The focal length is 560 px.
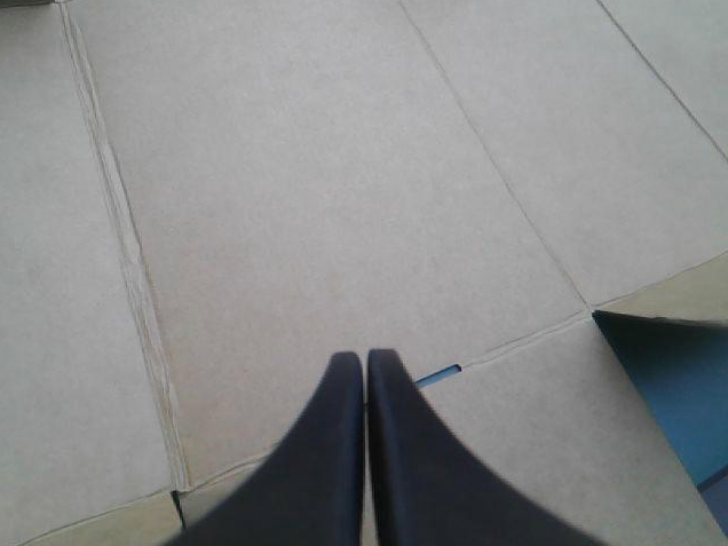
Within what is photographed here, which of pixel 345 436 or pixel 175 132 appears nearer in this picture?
pixel 345 436

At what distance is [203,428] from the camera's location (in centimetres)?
23.7

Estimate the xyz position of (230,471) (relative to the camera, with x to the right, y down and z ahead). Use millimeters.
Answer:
(-55, 81, 237)

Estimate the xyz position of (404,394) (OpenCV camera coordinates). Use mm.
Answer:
(7, 21, 97)

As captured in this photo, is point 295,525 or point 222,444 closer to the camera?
point 295,525

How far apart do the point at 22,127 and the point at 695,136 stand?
34.0 centimetres

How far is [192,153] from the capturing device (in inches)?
11.12

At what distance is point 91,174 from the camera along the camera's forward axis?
0.28m

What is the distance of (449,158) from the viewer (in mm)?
279

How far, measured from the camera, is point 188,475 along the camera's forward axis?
0.24m

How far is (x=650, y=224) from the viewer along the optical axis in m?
0.27

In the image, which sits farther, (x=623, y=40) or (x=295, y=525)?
(x=623, y=40)

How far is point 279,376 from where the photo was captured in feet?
0.80

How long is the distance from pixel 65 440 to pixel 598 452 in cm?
21.3

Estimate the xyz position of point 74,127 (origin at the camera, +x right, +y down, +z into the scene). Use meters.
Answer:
(-0.148, -0.075, 0.287)

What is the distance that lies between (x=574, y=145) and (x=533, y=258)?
0.216 feet

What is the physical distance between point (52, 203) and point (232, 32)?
132mm

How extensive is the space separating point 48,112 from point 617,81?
297 mm

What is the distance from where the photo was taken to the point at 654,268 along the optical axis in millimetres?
260

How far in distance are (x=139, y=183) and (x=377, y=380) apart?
21.8cm

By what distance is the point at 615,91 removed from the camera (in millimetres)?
293
